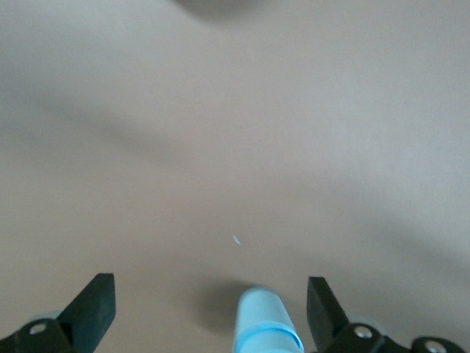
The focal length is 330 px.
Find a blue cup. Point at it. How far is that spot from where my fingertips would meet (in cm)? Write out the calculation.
Where the fingertips would meet: at (211, 293), depth ≈ 16.4 cm
Blue cup: at (267, 343), depth ≈ 33.2 cm
Forward = object depth - fingertip depth = 33.2 - 16.4 = 16.8 cm
Right of the fingertips ≈ 4.7 cm
Down from the fingertips ≈ 11.5 cm
Distance = √(forward² + right² + down²) = √(16.8² + 4.7² + 11.5²) = 20.9 cm
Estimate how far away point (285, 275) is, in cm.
42.7
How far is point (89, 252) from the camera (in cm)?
41.4
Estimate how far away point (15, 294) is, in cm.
42.7
